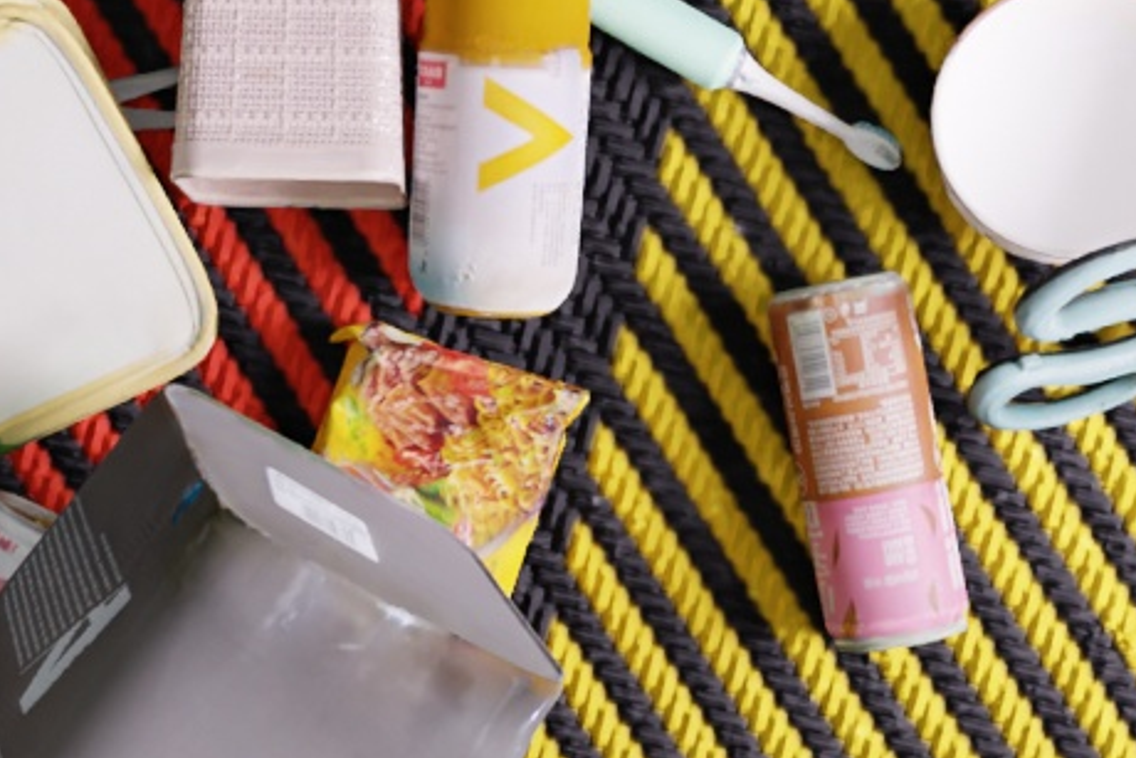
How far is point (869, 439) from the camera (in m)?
0.88
